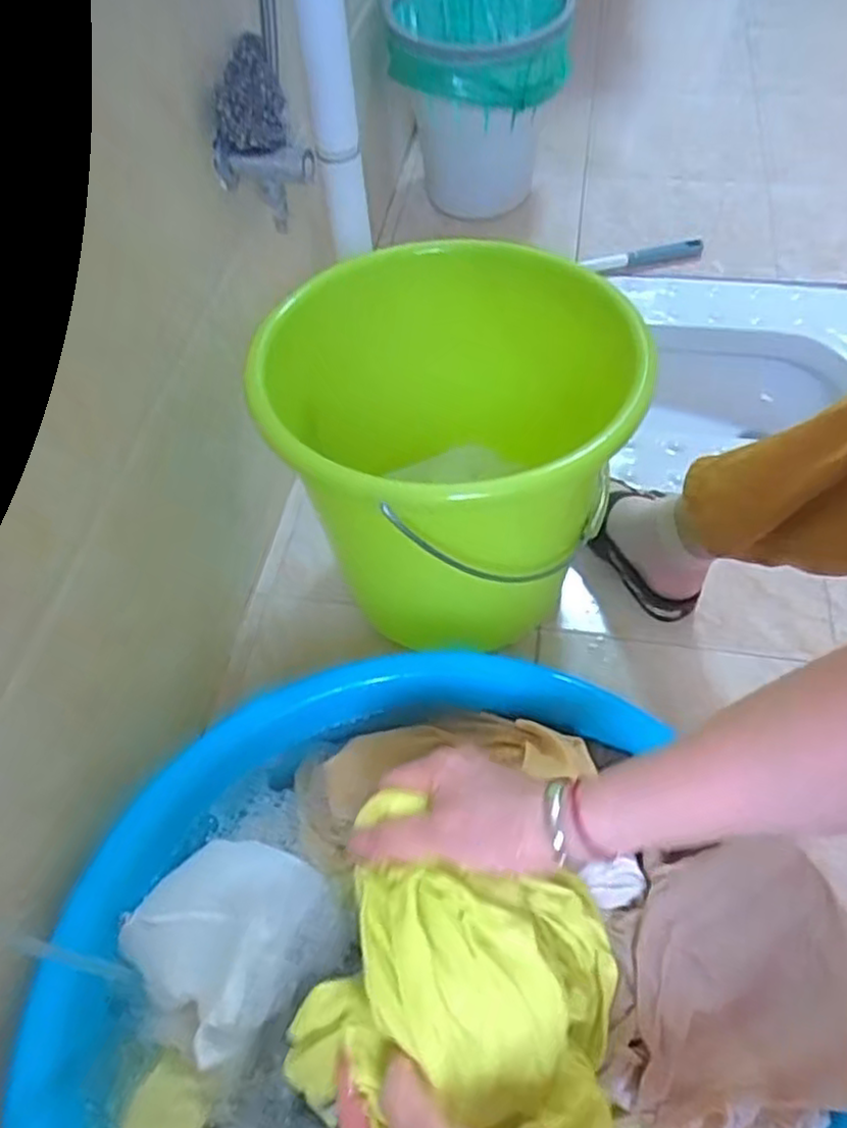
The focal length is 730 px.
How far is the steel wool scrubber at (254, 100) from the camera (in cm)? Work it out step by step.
Endpoints: (245, 31), (255, 154)
Physical span ≈ 10.5 cm
Span in the image = sqrt((255 - 245)^2 + (154 - 31)^2) = 123 px
Depth = focal length * physical span / span in the image = 730 * 10.5 / 123 = 62.3 cm
